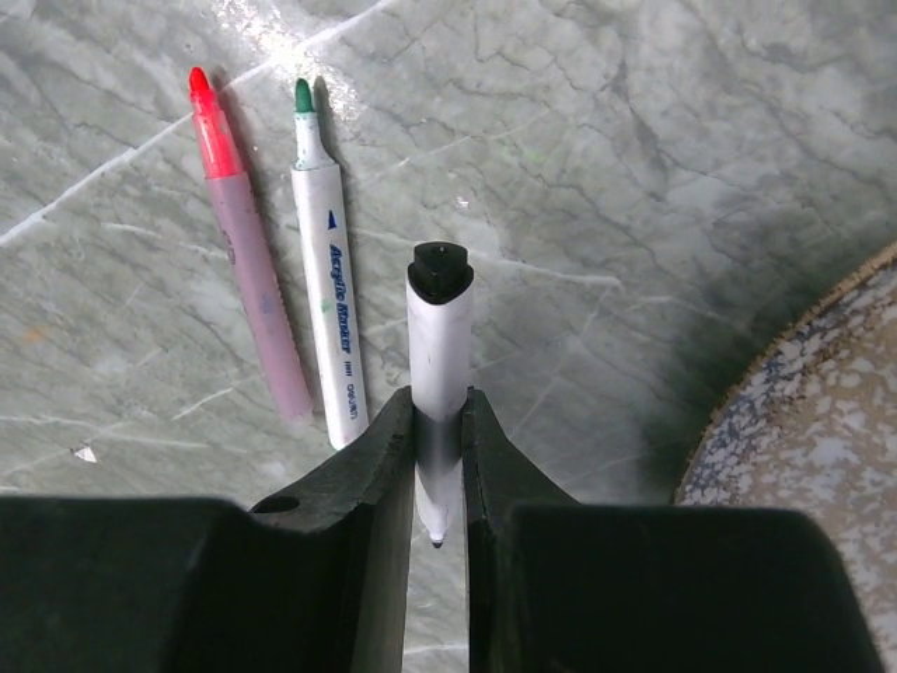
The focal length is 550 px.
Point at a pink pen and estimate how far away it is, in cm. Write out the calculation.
Pixel: (226, 175)
Opposite edges: (193, 68), (297, 419)
Size in pixels = √((297 − 193)² + (419 − 68)²) = 366 px
Real size ≈ 10.2 cm
Depth = focal length × real size / size in pixels = 550 × 10.2 / 366 = 15.3 cm
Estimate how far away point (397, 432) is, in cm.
10.9
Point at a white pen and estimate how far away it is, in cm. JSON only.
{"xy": [440, 274], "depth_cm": 10.3}
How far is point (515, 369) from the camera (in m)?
0.164
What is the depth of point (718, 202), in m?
0.133
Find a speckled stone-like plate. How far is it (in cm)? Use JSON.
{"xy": [802, 438], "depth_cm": 14.7}
